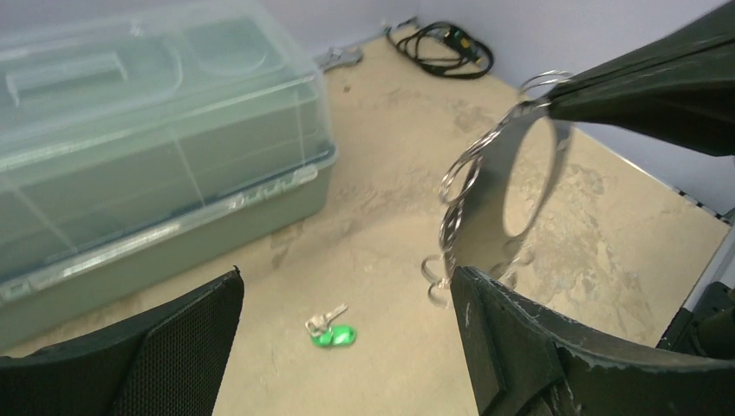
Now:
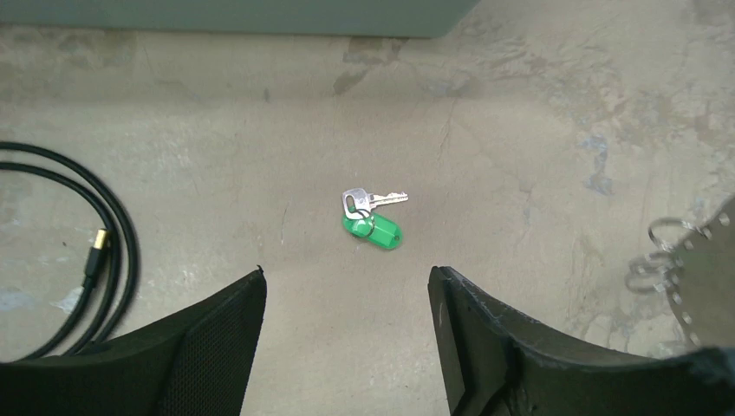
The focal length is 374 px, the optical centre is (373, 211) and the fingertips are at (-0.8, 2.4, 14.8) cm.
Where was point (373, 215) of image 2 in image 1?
[330, 327]
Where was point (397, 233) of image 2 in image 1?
[351, 331]
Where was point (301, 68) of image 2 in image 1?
[247, 264]
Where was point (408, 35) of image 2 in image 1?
[303, 216]
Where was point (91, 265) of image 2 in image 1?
out of view
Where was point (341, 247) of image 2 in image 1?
[319, 358]
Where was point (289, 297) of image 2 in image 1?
[298, 410]
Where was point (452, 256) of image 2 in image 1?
[394, 329]
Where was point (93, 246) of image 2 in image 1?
out of view
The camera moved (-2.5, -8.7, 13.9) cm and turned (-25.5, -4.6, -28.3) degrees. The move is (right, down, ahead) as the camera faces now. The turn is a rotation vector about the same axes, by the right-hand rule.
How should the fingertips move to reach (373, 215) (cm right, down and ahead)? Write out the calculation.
In image 1: (330, 327)
Lens distortion: small
With the camera's turn undone = (330, 327) rotated by (25.5, 4.6, 28.3) degrees = (352, 137)
Shift in y = 137 - 215 = -78 px
Pixels from centre = 137 - 211 = -74 px
Depth = (focal length × move down - pixels from centre × move ahead) / shift = (374 × (-8.7) - (-74) × 13.9) / (-78) = (-3253.8 - (-1028.6)) / (-78) = -2225.2 / (-78) = 28.5 cm
Right of the camera = (x - centre x) × depth / focal length = (373 - 373) × 28.5 / 374 = 0.0 cm
Down from the camera = (y - centre y) × depth / focal length = (215 - 211) × 28.5 / 374 = 0.3 cm
Offset = (right, down, depth) - fingertips = (0.0, 0.3, 28.5) - (-0.8, 2.4, 14.8) = (0.8, -2.1, 13.7) cm
Would closing now pinch that exact spot? no
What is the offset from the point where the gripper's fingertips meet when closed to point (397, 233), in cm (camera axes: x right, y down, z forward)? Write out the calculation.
In image 1: (351, 331)
Lens distortion: small
With the camera's turn undone = (351, 331) rotated by (25.5, 4.6, 28.3) degrees = (368, 150)
Shift in y = 150 - 233 = -83 px
Pixels from centre = 150 - 211 = -61 px
Depth = (focal length × move down - pixels from centre × move ahead) / shift = (374 × (-8.7) - (-61) × 13.9) / (-83) = (-3253.8 - (-847.9)) / (-83) = -2405.9 / (-83) = 29.0 cm
Right of the camera = (x - centre x) × depth / focal length = (397 - 373) × 29.0 / 374 = 1.9 cm
Down from the camera = (y - centre y) × depth / focal length = (233 - 211) × 29.0 / 374 = 1.7 cm
Offset = (right, down, depth) - fingertips = (1.9, 1.7, 29.0) - (-0.8, 2.4, 14.8) = (2.7, -0.7, 14.2) cm
Would closing now pinch that exact spot? no
